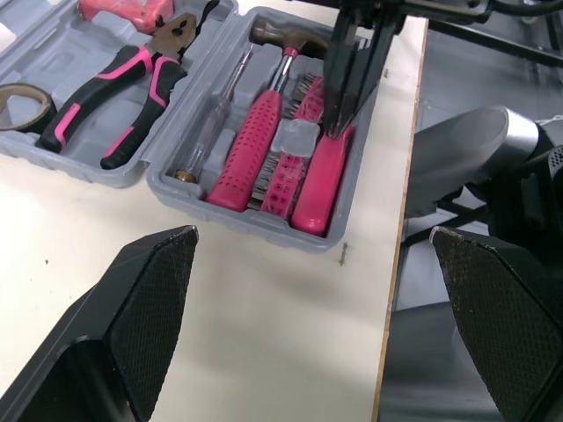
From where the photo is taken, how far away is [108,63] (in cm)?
24.1

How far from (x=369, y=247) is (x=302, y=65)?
5.85 inches

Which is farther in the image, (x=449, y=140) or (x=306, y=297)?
(x=449, y=140)

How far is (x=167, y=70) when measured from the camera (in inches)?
9.43

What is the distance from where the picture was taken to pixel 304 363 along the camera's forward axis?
0.18m

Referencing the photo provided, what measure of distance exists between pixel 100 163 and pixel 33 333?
9.5cm

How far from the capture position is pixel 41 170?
0.671 ft

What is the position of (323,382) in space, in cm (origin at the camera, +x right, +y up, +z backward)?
(2.0, -8.7, -17.5)

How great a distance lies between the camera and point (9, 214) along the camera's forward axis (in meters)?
0.19

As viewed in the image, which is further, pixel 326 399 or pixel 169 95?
pixel 169 95

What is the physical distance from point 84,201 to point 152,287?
15.8 centimetres

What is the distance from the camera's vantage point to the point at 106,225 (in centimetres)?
19.4

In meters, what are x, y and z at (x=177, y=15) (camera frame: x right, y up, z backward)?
(-0.088, 0.161, -0.283)

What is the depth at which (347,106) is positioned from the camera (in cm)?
20.6

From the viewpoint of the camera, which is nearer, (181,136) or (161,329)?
(161,329)

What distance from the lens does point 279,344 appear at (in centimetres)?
18.0

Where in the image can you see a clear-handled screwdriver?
(211, 131)

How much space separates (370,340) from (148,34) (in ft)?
0.90

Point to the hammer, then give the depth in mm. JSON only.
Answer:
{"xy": [251, 145], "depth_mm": 219}
